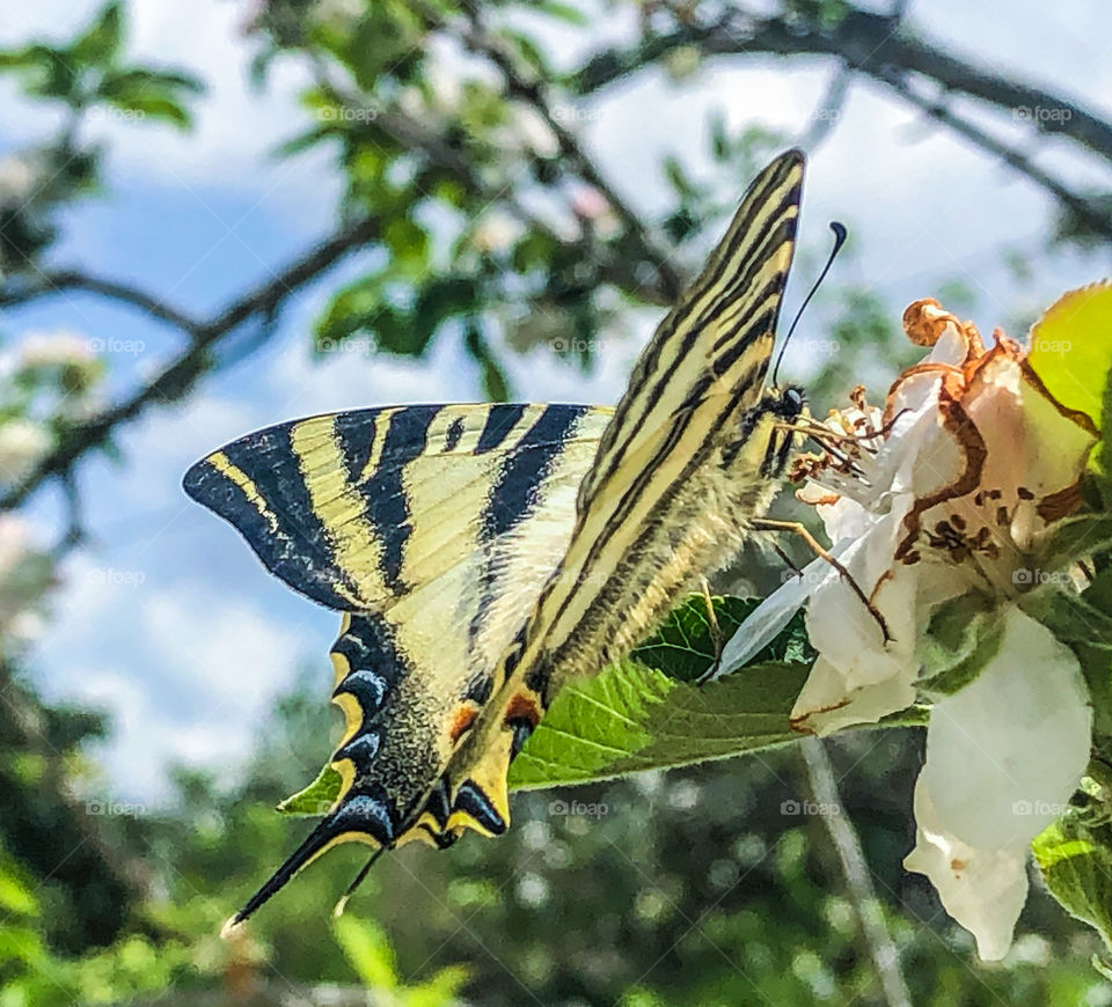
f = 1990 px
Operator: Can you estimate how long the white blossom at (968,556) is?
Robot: 1.6 inches
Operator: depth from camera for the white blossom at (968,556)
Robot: 5.0 inches
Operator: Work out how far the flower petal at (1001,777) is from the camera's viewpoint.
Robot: 4.7 inches
